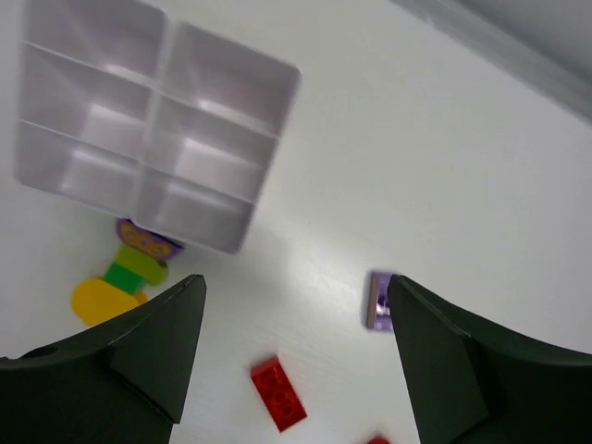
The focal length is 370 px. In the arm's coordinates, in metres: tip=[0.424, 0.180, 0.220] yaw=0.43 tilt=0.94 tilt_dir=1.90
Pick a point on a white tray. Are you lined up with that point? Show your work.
White tray: at (153, 117)
Going straight down, the gripper lands at: (268, 265)
Error right in the picture: about -0.091 m
Error up in the picture: about 0.112 m
Picture right, in the arm's axes = (cos(yaw), sin(yaw)) = (cos(0.43), sin(0.43)) = (0.909, 0.417)
Picture up, in the arm's axes = (-sin(yaw), cos(yaw)) = (-0.417, 0.909)
Move = error right * picture right + error up * picture up = -0.091 * (0.909, 0.417) + 0.112 * (-0.417, 0.909) = (-0.129, 0.064) m
New position = tip + move = (0.424, 0.180) + (-0.129, 0.064) = (0.295, 0.244) m
Distance to move = sqrt((-0.129)^2 + 0.064^2) = 0.144 m
Lined up (within 0.02 m)? 0.144 >= 0.02, so no
